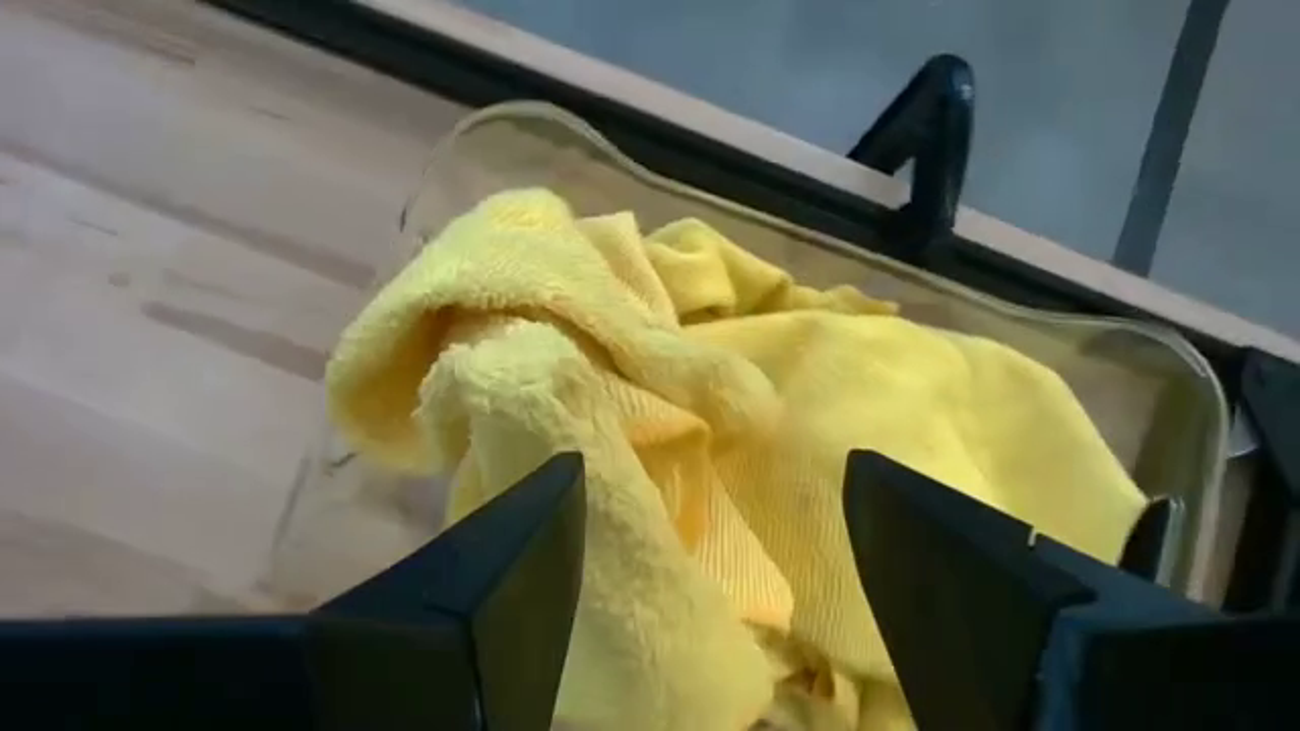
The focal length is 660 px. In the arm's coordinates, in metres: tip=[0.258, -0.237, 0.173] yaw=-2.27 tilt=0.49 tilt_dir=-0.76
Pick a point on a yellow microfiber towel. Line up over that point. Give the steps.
Yellow microfiber towel: pixel (671, 407)
Spot straight below the gripper: (689, 469)
Error right in the image ≈ -0.006 m
Error up in the image ≈ 0.018 m
Image right, in the arm's axes = (cos(yaw), sin(yaw)) = (cos(-2.27), sin(-2.27)) = (-0.644, -0.765)
Image up, in the arm's axes = (-sin(yaw), cos(yaw)) = (0.765, -0.644)
Move = error right × image right + error up × image up = -0.006 × (-0.644, -0.765) + 0.018 × (0.765, -0.644) = (0.018, -0.007) m
Goal = tip + move = (0.258, -0.237) + (0.018, -0.007) = (0.276, -0.244) m
Distance to move = √(0.018² + (-0.007)²) = 0.019 m
Lined up before the move (within 0.02 m)? 0.019 < 0.02, so yes
